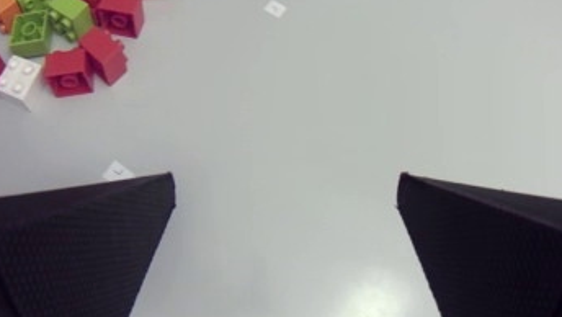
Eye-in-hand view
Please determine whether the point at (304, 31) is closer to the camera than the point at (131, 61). no
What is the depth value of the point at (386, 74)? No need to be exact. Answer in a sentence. It's about 31 centimetres away.
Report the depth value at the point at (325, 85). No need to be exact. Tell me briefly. Maybe 30 centimetres.
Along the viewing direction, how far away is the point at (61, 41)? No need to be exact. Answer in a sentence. The camera is 26 centimetres from the point at (61, 41).
